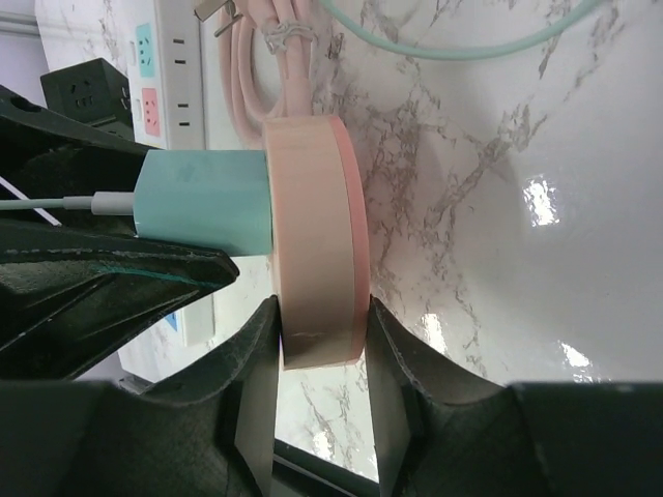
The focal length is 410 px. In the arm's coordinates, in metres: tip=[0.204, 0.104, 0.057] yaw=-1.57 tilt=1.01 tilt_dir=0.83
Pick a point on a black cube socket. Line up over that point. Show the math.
Black cube socket: pixel (88, 92)
Spot straight below the gripper: (411, 276)
Offset right in the image ≈ -0.318 m
Offset up in the image ≈ 0.104 m
Image right, in the arm's axes = (cos(yaw), sin(yaw)) = (cos(-1.57), sin(-1.57)) = (0.001, -1.000)
Image up, in the arm's axes = (-sin(yaw), cos(yaw)) = (1.000, 0.001)
Move = offset right × image right + offset up × image up = -0.318 × (0.001, -1.000) + 0.104 × (1.000, 0.001) = (0.104, 0.318) m
Target = tip + move = (0.204, 0.104) + (0.104, 0.318) = (0.308, 0.422) m
Length of the move = √(0.104² + 0.318²) = 0.335 m
Lined up before the move (within 0.02 m)? 0.335 ≥ 0.02, so no
